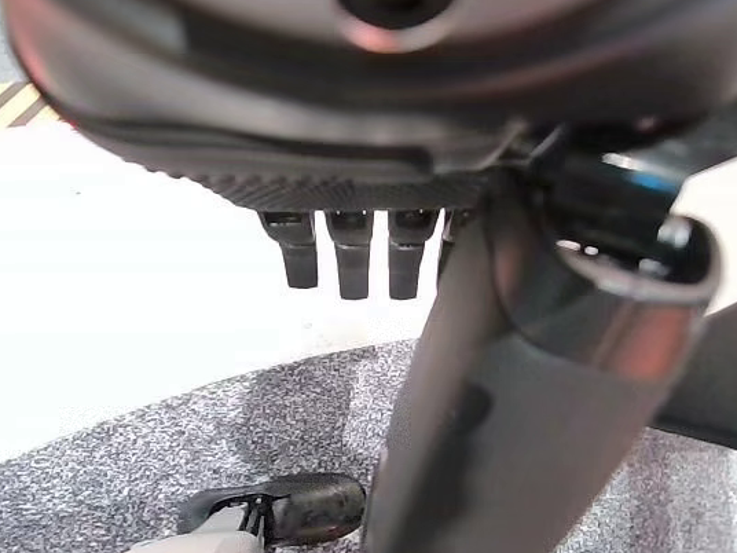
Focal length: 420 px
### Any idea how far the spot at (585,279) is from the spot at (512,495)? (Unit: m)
approximately 0.035 m

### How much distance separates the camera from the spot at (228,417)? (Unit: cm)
approximately 46.0 cm

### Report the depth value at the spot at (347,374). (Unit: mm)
approximately 498 mm

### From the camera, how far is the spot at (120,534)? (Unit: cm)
approximately 40.9 cm

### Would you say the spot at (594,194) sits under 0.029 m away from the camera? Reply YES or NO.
NO

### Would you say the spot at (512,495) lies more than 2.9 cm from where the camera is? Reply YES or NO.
YES

